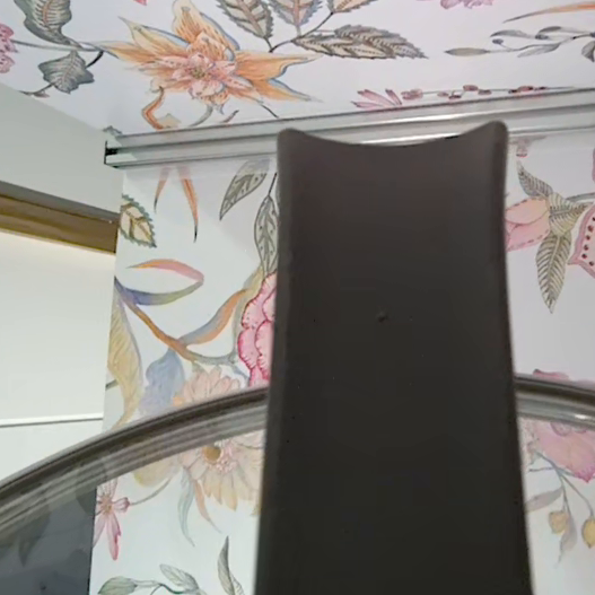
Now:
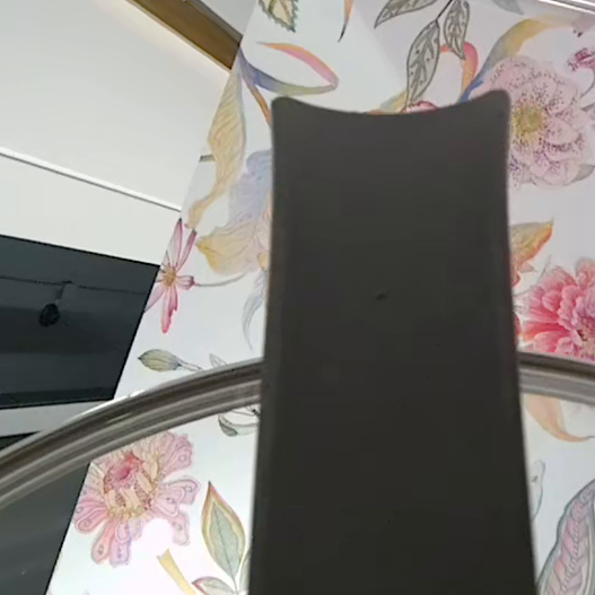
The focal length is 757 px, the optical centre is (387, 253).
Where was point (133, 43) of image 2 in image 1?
[72, 280]
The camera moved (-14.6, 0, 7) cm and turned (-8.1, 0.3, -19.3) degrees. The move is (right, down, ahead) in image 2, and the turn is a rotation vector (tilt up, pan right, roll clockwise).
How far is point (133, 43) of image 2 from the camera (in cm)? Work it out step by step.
Match in image 1: (72, 280)
Lens distortion: small, but non-square pixels can throw off triangulation
Estimated depth ≈ 211.3 cm
